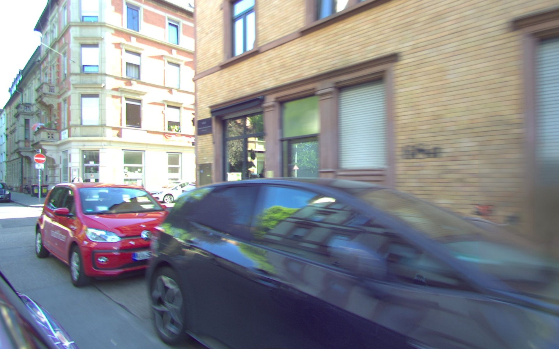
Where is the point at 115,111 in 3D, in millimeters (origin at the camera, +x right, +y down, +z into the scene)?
(-11290, -4262, 20520)

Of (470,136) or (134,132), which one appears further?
(134,132)

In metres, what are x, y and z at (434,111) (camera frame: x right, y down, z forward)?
(2.78, -1.05, 5.07)

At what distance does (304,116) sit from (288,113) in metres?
0.84

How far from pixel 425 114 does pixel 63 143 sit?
23.6 meters

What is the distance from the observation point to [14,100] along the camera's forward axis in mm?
36836

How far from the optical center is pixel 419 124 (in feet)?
17.3

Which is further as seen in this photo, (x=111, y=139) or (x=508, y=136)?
(x=111, y=139)

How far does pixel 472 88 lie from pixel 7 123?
179 feet

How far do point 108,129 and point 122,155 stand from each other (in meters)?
1.94

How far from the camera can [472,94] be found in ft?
15.4

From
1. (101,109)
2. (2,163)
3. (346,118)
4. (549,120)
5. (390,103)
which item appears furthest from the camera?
(2,163)

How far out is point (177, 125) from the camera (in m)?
28.2

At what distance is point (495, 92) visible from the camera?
4525mm

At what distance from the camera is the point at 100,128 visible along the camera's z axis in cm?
2010

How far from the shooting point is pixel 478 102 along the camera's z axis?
4.65 m

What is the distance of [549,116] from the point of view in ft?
13.9

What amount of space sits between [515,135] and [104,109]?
2243 cm

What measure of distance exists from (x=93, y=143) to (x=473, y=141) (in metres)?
22.0

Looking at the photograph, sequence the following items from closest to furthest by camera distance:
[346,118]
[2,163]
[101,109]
[346,118]
[101,109]
[2,163]

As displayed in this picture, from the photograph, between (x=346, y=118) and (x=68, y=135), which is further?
(x=68, y=135)

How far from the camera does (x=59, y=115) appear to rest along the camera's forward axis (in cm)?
2226

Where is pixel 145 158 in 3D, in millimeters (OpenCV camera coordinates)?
(-9772, -1123, 21841)
